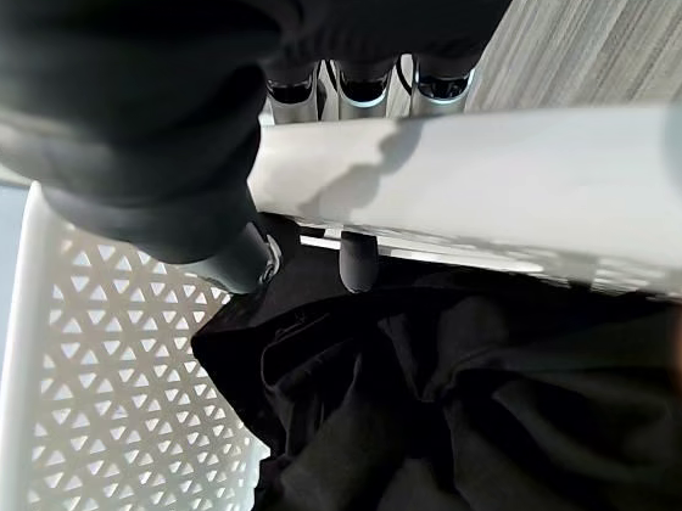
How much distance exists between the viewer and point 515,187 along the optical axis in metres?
0.080

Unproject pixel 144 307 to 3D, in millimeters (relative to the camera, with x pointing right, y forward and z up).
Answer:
(-90, 175, -24)

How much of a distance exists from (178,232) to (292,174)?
0.048 metres

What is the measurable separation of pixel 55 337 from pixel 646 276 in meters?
0.202

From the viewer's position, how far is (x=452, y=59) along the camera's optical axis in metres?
0.099

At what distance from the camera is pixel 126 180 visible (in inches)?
2.31

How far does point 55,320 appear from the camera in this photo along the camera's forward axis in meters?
0.159

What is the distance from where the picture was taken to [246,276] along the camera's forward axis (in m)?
0.101

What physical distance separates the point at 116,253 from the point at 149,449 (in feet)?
0.334

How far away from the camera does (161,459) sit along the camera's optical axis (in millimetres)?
194

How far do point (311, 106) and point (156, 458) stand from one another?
18.6 centimetres

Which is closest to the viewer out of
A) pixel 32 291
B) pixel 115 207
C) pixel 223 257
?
pixel 115 207

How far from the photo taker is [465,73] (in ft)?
0.355

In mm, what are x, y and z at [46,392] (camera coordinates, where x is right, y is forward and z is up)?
(-125, 161, -58)

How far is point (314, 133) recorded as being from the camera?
4.41 inches

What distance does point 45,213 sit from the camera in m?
0.150

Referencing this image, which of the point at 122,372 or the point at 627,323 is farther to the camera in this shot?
the point at 122,372

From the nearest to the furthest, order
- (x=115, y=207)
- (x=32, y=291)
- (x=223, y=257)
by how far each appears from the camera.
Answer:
(x=115, y=207) → (x=223, y=257) → (x=32, y=291)

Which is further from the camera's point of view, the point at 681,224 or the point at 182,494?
the point at 182,494

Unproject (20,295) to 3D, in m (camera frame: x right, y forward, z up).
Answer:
(-0.122, 0.144, -0.015)

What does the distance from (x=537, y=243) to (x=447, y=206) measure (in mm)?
21

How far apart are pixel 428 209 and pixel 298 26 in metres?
0.048

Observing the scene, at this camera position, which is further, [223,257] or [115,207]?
[223,257]
